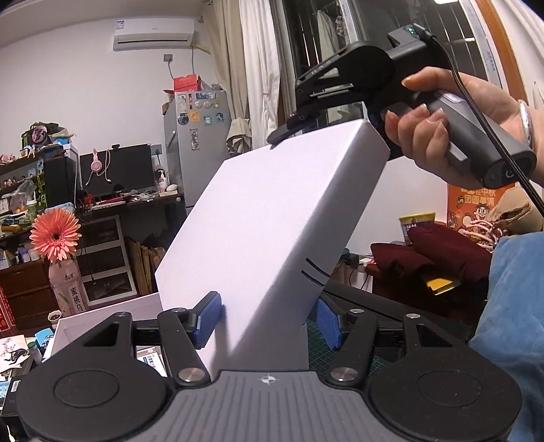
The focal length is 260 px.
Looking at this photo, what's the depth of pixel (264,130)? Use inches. I'd estimate 59.4 in.
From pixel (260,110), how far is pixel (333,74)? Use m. Roughly 1.434 m in a straight line.
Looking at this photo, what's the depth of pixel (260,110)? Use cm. It's about 150.2 cm away.
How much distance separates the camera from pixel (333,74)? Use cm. 18.8 cm from the camera.
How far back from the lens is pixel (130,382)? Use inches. It's 1.9 in away.
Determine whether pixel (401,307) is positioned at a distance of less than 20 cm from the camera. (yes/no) no
